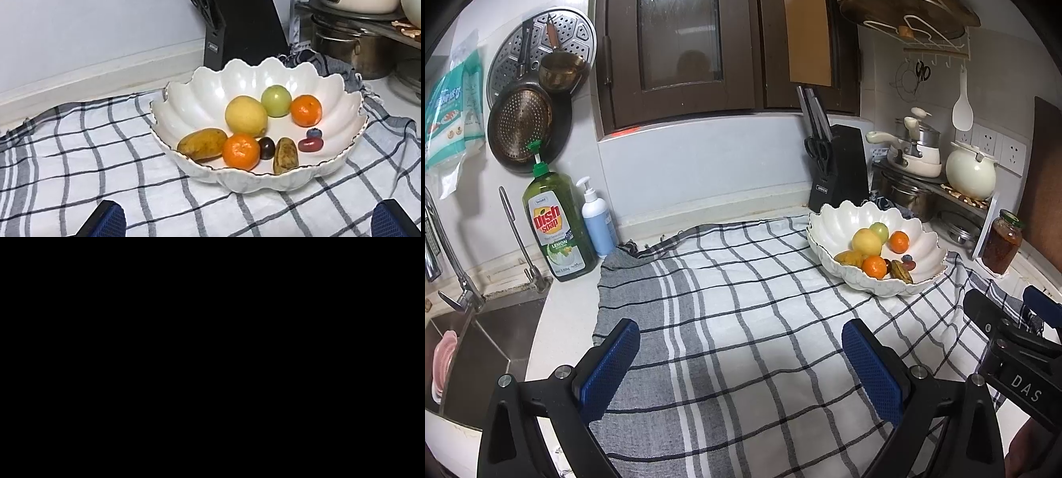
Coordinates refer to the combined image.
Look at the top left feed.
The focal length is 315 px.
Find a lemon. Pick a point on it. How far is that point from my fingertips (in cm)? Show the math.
Where the fingertips would meet: at (250, 199), depth ~ 12.9 cm
Lemon: at (246, 114), depth ~ 42.3 cm
Forward = object depth - fingertip depth = 42.3 - 12.9 = 29.4 cm
Right of the fingertips ~ -0.4 cm
Down from the fingertips ~ -3.3 cm
Straight-line distance = sqrt(forward**2 + right**2 + down**2) = sqrt(29.4**2 + (-0.4)**2 + (-3.3)**2) = 29.6 cm
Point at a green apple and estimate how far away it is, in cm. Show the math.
Position in the image: (276, 100)
Edges: (269, 86), (284, 116)
Span in pixels = sqrt((284 - 269)**2 + (116 - 86)**2) = 34 px
Physical span ~ 5.1 cm
Depth = focal length * physical span / span in pixels = 315 * 5.1 / 34 = 47.2 cm
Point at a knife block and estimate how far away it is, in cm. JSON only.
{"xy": [243, 16], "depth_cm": 55.6}
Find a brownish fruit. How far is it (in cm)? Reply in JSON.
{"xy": [286, 155], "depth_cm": 36.4}
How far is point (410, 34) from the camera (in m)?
0.468
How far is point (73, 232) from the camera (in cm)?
30.7
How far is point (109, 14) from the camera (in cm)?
55.4
